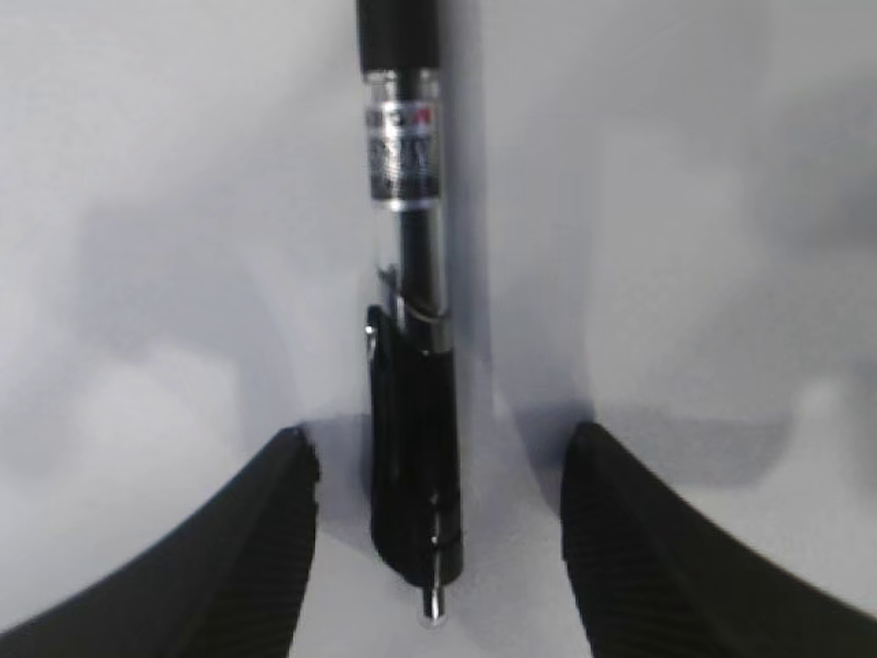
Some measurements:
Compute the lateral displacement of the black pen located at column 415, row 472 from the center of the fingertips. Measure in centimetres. left 0.3 centimetres
